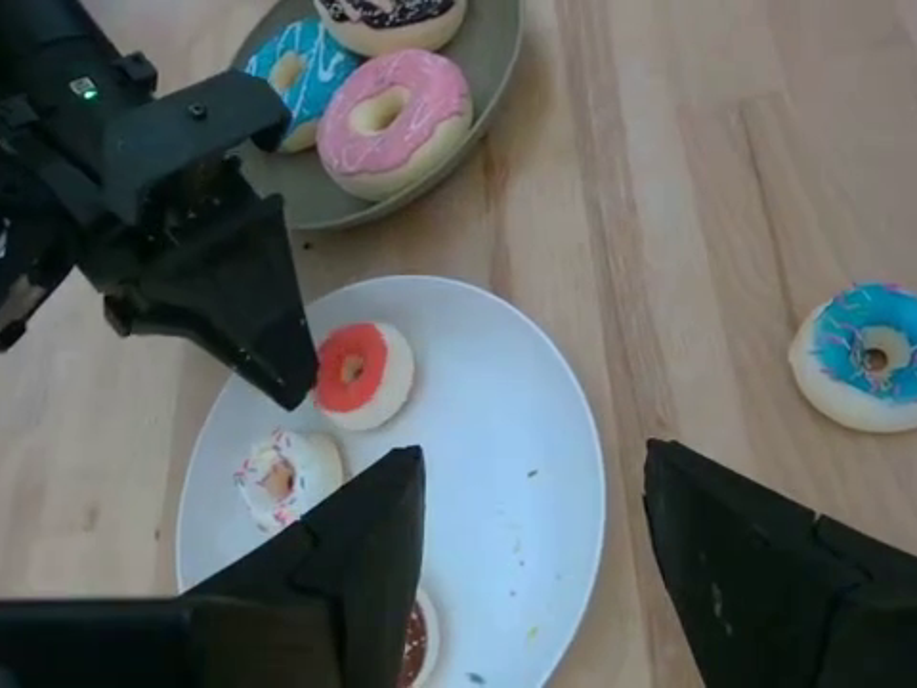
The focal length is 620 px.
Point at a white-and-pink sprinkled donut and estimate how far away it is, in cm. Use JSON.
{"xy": [400, 113], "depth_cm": 30.2}
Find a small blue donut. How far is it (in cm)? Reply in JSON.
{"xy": [875, 312], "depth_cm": 20.4}
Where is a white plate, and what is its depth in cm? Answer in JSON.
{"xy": [497, 419], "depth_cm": 25.5}
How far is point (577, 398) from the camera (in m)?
0.232
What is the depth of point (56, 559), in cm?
33.2
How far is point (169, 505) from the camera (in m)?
0.315
